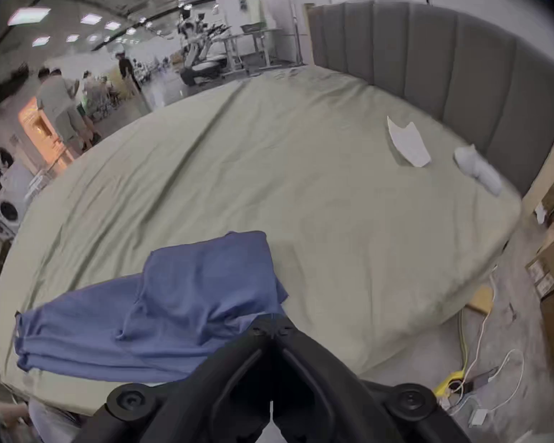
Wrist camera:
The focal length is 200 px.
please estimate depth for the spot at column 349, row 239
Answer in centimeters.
25.0 cm
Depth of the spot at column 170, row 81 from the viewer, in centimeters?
382.2 cm
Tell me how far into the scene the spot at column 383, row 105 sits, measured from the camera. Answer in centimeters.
49.7 cm
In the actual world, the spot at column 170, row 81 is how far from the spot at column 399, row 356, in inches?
230.0 in
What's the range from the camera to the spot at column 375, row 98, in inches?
21.0 in
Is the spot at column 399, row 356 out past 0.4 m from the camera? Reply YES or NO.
NO
